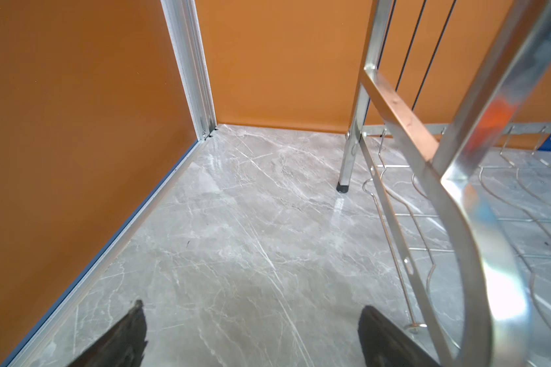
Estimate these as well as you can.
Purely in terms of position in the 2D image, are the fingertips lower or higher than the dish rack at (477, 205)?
In the 2D image, the fingertips appear lower than the dish rack at (477, 205).
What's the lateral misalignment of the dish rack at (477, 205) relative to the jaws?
Approximately 9 centimetres to the right.
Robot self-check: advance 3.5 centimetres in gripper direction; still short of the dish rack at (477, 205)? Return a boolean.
false
